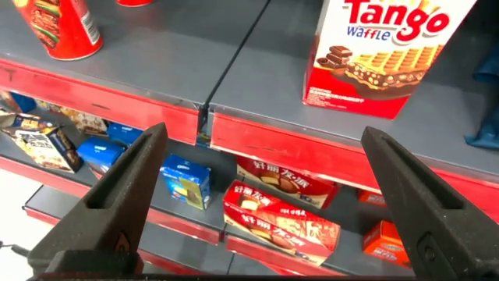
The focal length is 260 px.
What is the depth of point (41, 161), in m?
0.676
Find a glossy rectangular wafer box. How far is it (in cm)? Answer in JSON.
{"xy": [382, 37], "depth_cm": 21.4}
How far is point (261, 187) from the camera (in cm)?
67.4
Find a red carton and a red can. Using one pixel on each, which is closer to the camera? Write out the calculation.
Red carton: pixel (295, 231), depth ≈ 50.1 cm
Red can: pixel (61, 23), depth ≈ 30.0 cm
Compare the depths: 30.0 < 50.1
Closer: red can
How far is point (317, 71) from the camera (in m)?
0.253
